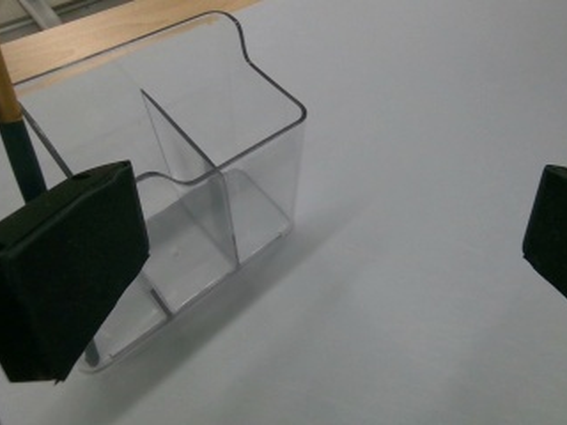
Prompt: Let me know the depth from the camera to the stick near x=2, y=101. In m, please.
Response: It's about 0.13 metres away.

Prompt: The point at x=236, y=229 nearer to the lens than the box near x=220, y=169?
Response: No.

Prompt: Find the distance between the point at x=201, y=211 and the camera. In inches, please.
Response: Approximately 6 inches.

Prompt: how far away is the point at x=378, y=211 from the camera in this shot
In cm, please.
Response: About 23 centimetres from the camera.

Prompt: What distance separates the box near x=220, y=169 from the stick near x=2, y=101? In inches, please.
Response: I'd say 3 inches.

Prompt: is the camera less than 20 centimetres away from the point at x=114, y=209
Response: Yes.

